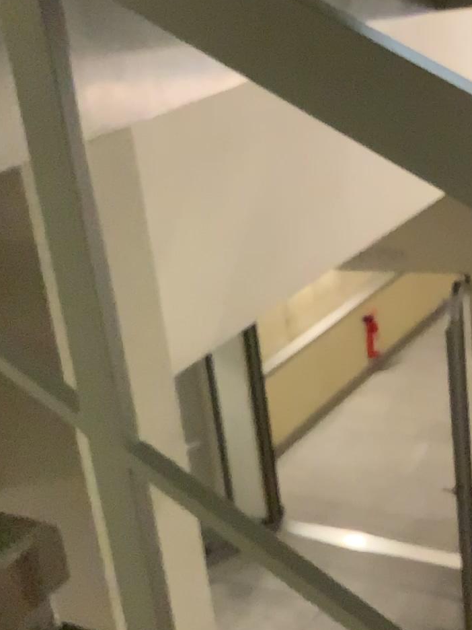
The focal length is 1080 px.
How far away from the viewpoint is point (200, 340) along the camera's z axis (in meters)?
3.23

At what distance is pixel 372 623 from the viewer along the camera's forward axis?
43.9 inches

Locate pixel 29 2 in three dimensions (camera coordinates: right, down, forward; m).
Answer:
(-0.21, -0.32, 1.12)

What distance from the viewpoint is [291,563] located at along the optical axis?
116 centimetres

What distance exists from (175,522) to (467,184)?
1.86 ft

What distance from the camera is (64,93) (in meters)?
1.14

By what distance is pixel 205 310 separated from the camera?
3.24 meters

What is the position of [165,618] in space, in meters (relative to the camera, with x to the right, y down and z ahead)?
(-0.09, 0.37, 1.30)

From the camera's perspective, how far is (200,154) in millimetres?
3248

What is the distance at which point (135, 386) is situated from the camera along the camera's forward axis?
269 cm

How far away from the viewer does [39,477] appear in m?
2.54

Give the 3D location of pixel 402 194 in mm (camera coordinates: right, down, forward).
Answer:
(643, -464, 4261)

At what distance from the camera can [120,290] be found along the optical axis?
2.59 m
